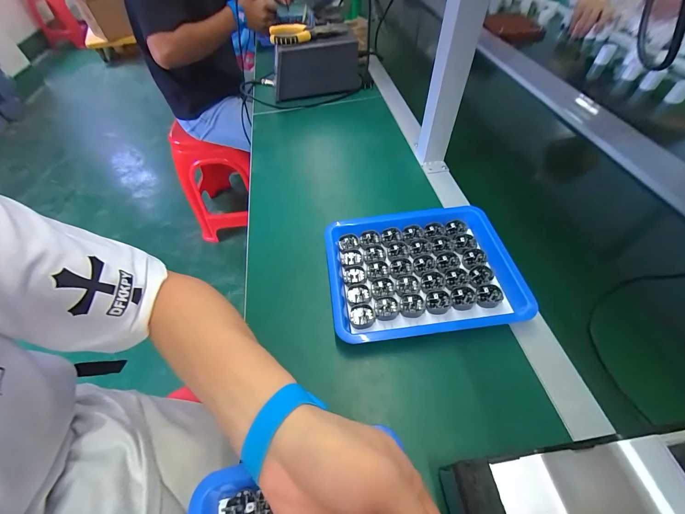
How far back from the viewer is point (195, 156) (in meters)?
1.180

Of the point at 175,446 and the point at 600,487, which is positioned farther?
the point at 175,446

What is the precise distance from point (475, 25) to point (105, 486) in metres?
0.688

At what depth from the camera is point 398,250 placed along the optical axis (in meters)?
0.380

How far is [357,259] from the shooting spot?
376mm

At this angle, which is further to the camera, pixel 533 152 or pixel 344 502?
pixel 533 152

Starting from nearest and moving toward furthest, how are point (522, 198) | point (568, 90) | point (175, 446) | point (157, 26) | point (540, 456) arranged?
point (540, 456)
point (175, 446)
point (157, 26)
point (568, 90)
point (522, 198)

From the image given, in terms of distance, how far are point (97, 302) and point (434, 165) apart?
48.4cm

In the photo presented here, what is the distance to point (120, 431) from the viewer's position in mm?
331

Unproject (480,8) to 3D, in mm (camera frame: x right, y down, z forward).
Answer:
(175, -317, 373)

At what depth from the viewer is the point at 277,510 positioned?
178 mm

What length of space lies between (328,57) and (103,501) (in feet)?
2.572

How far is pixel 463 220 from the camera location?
402 millimetres

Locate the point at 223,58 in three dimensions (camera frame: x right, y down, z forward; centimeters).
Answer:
(-41.0, -68.2, 100.8)

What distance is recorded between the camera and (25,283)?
21.1cm

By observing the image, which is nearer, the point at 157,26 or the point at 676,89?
the point at 676,89

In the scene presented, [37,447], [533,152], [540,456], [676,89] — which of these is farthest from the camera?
[533,152]

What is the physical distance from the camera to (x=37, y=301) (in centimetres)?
21.8

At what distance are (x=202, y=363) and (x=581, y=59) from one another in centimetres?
135.7

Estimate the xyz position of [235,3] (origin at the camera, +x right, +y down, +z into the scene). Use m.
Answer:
(-0.274, -0.648, 0.749)

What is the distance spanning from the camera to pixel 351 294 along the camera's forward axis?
350mm

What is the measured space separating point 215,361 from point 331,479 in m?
0.124

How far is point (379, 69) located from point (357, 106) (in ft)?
0.769
